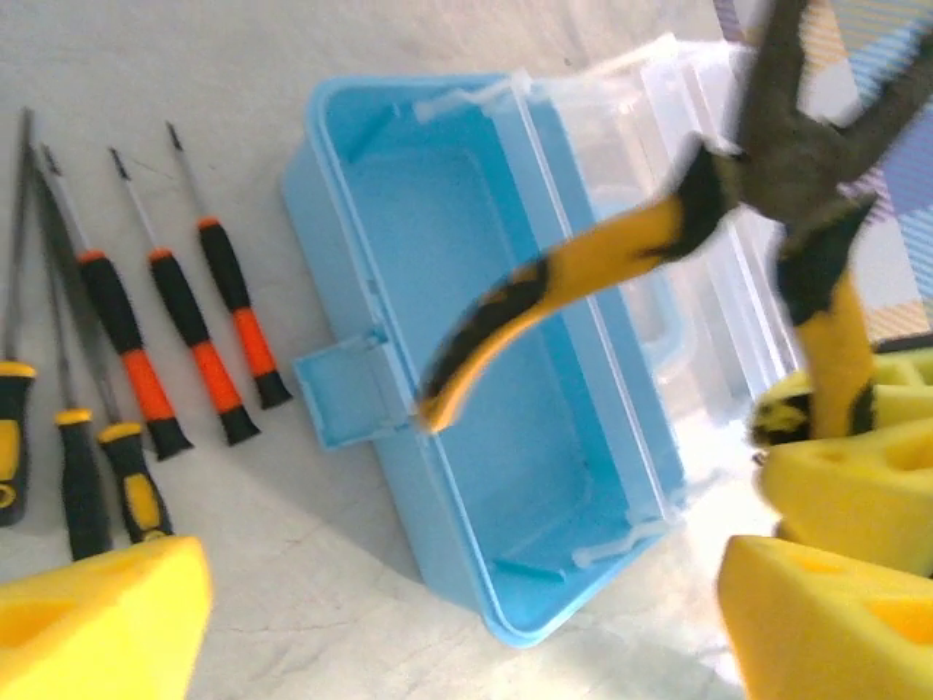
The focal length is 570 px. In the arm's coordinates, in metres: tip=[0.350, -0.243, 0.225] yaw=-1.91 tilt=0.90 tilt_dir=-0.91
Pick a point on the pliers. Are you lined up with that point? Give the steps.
Pliers: at (792, 161)
Spot straight below the gripper: (206, 529)
Error right in the picture ≈ 0.048 m
Error up in the picture ≈ 0.071 m
Picture right, in the arm's axes = (cos(yaw), sin(yaw)) = (cos(-1.91), sin(-1.91)) = (-0.333, -0.943)
Picture up, in the arm's axes = (-sin(yaw), cos(yaw)) = (0.943, -0.333)
Move = error right × picture right + error up × picture up = 0.048 × (-0.333, -0.943) + 0.071 × (0.943, -0.333) = (0.051, -0.069) m
Goal = tip + move = (0.350, -0.243) + (0.051, -0.069) = (0.401, -0.312) m
Distance to move = √(0.051² + (-0.069)²) = 0.086 m
Lined up (within 0.02 m)? 0.086 ≥ 0.02, so no
